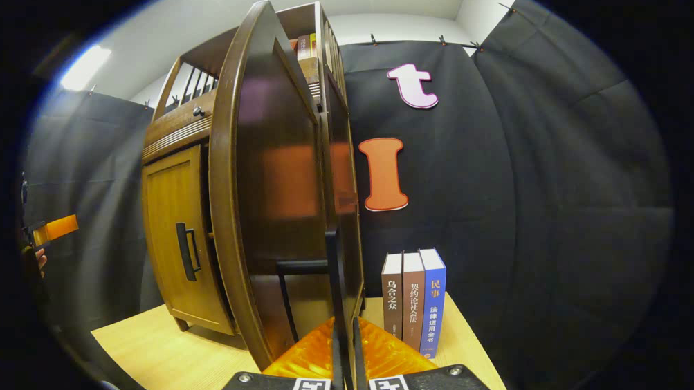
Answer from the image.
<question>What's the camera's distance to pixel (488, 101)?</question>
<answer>0.776 m</answer>
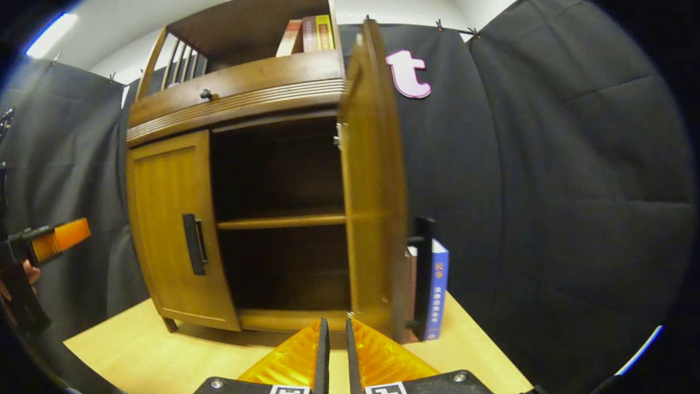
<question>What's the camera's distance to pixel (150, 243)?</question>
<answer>0.455 m</answer>
